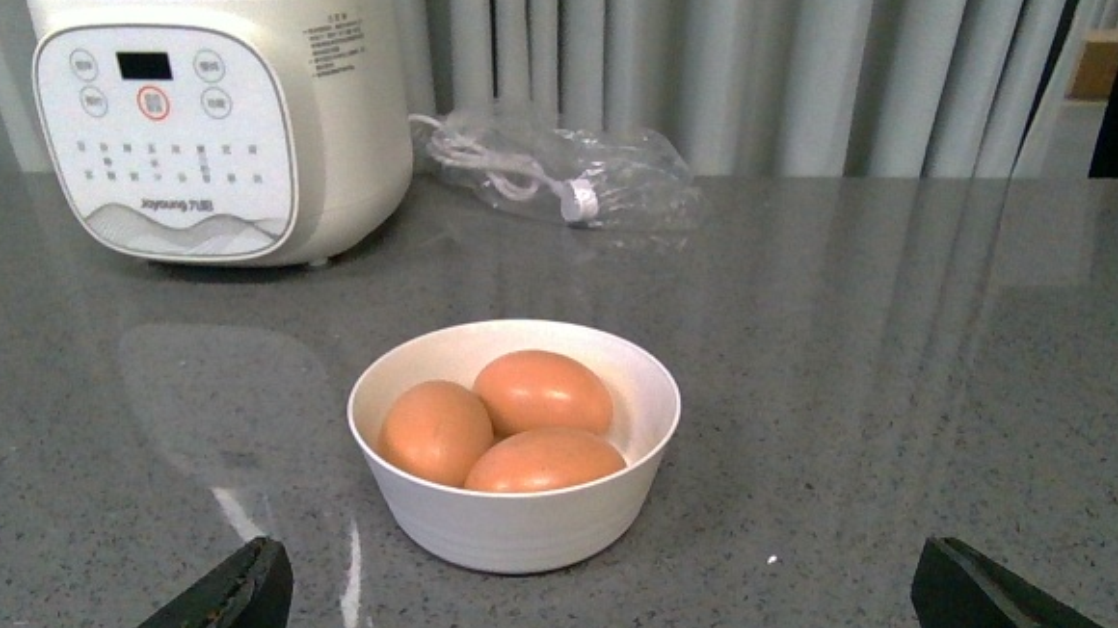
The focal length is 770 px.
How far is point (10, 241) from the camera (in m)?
0.58
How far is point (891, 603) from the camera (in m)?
0.25
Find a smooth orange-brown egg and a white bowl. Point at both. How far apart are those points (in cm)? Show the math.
Smooth orange-brown egg: at (531, 388), depth ≈ 29.9 cm
White bowl: at (500, 532), depth ≈ 24.2 cm
Difference across the image ≈ 4.7 cm
Depth difference = 29.9 - 24.2 = 5.7 cm
Total distance = √(difference across the image² + depth difference²) = √(4.7² + 5.7²) = 7.4 cm
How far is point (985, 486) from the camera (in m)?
0.30
